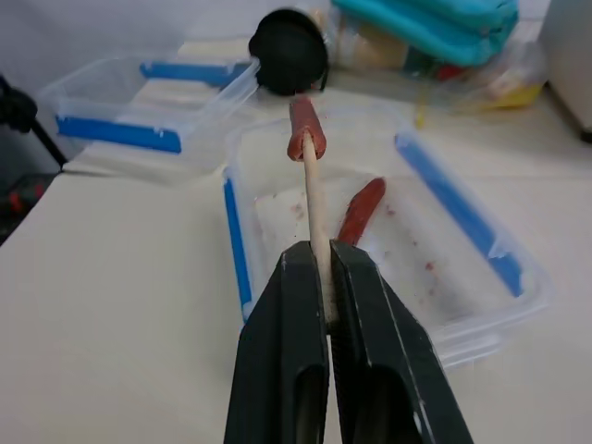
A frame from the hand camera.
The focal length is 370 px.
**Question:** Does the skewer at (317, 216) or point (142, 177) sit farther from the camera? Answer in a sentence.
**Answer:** From the camera's viewpoint, the farther of the skewer at (317, 216) and point (142, 177) is point (142, 177).

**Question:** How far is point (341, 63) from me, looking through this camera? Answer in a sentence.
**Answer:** Along the camera's viewing axis, point (341, 63) is 19.0 inches out.

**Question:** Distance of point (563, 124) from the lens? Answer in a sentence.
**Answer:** In this image, the depth of point (563, 124) is roughly 14.8 inches.

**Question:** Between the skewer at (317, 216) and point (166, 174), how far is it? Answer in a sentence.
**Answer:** In the real scene, point (166, 174) and the skewer at (317, 216) are separated by 12.1 inches, point to point.

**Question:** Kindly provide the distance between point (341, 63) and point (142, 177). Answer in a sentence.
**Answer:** In the real scene, point (341, 63) and point (142, 177) are separated by 11.6 inches, point to point.

